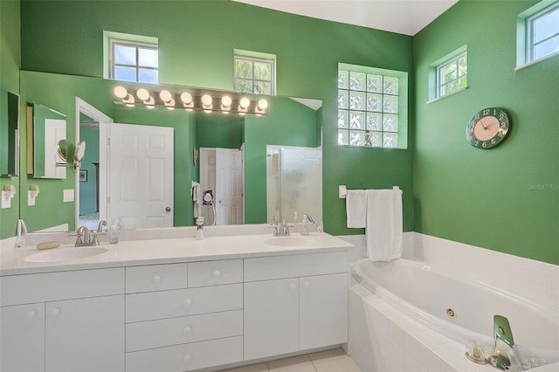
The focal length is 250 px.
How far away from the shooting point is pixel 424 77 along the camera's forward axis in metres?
2.59

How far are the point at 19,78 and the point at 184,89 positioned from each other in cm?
112

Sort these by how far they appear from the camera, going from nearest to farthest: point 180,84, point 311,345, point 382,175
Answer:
point 311,345 < point 180,84 < point 382,175

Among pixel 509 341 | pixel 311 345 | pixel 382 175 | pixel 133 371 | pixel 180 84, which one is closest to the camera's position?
pixel 509 341

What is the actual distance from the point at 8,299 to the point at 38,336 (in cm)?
25

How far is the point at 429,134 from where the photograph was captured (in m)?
2.53

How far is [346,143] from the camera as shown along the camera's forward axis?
2.63 meters

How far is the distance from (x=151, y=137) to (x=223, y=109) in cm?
63

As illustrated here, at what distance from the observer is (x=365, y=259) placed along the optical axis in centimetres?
249

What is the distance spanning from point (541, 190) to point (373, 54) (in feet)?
6.08

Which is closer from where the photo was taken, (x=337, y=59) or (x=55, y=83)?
(x=55, y=83)

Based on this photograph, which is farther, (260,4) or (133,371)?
(260,4)

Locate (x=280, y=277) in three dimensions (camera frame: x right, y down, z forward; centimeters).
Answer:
(1, 63, 173)

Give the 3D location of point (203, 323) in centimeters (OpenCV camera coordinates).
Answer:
(-48, 87, 159)

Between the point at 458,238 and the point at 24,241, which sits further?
the point at 458,238

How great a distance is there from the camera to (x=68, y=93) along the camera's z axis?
190 centimetres

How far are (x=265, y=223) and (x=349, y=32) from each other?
2.08 m

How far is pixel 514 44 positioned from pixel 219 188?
2.45 metres

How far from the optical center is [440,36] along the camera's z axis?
2.40 m

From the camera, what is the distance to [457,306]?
198 cm

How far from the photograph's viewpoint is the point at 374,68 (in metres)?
2.62

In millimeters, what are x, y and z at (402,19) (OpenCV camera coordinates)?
(1236, -1676, 2525)

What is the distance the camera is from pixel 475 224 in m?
2.08
